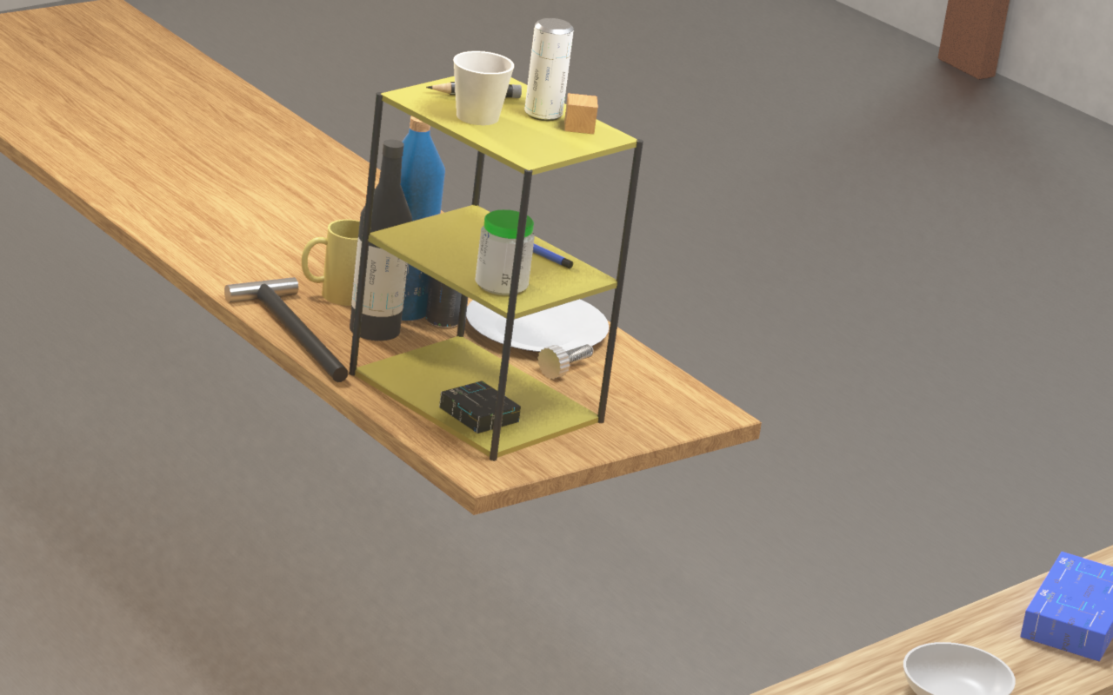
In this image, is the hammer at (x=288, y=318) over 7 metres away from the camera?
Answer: No
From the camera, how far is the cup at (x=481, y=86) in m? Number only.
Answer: 4.23
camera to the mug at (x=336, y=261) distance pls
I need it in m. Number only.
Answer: 4.69
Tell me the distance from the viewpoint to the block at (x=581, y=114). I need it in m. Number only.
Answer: 4.27
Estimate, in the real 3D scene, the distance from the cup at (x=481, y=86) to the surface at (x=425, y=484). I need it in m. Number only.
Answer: 1.43
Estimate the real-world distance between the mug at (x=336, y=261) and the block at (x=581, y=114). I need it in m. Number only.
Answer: 0.59
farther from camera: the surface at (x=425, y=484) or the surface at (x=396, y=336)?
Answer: surface at (x=425, y=484)
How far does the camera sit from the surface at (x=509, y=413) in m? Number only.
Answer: 4.41
